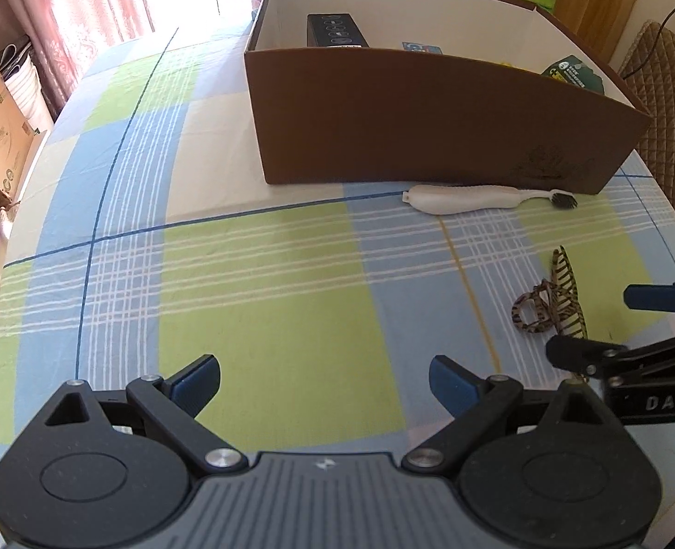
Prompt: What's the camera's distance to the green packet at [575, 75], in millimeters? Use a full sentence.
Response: The camera is separated from the green packet at [575, 75] by 251 millimeters.

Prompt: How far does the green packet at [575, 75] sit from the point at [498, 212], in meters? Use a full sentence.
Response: From the point at [498, 212] to the green packet at [575, 75] it is 0.192 meters.

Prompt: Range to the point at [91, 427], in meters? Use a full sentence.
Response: The camera is separated from the point at [91, 427] by 0.058 meters.

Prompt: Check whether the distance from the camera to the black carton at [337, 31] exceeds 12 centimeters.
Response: Yes.

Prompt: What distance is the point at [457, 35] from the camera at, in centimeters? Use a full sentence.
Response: Relative to the camera, the point at [457, 35] sits at a depth of 35.4 centimeters.

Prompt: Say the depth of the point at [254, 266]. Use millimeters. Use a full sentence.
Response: Relative to the camera, the point at [254, 266] sits at a depth of 237 millimeters.

